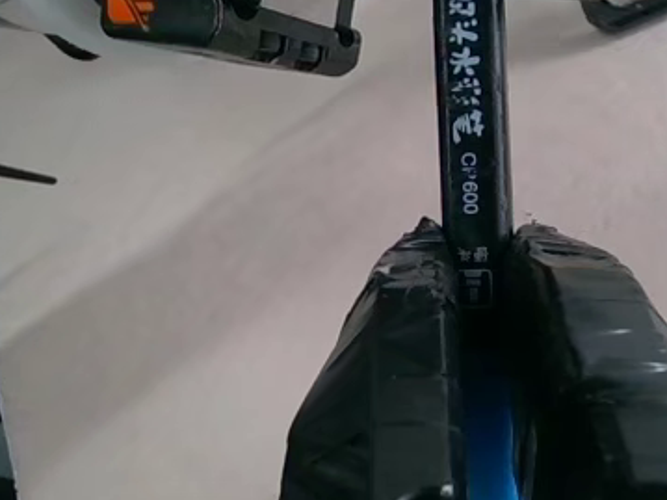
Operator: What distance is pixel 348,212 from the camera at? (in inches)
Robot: Somewhere near 10.6 inches.
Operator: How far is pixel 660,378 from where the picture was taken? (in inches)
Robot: Approximately 2.4 inches.
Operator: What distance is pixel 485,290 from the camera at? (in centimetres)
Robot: I'd say 9.0 centimetres.
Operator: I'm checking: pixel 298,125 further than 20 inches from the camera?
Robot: No.
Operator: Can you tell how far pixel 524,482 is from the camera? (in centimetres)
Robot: It's about 7.4 centimetres away.
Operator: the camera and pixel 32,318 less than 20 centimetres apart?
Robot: No.
